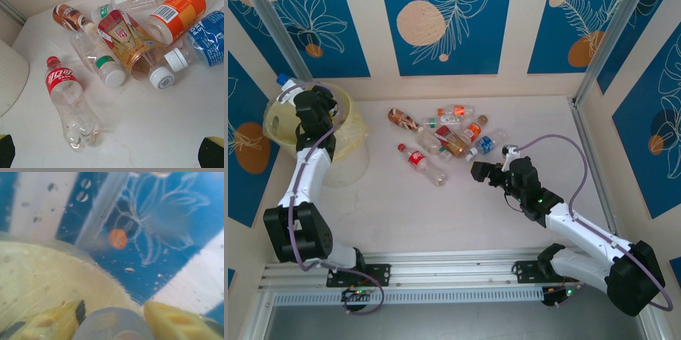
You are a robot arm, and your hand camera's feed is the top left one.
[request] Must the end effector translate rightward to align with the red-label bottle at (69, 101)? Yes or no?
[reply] No
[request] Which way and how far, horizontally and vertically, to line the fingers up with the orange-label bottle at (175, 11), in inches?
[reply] right by 4.1 / up by 1.2
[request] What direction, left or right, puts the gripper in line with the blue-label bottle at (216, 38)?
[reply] right
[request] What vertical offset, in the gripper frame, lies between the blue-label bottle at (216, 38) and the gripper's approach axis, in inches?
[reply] up by 0.4
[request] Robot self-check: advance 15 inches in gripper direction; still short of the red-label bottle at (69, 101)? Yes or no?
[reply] No
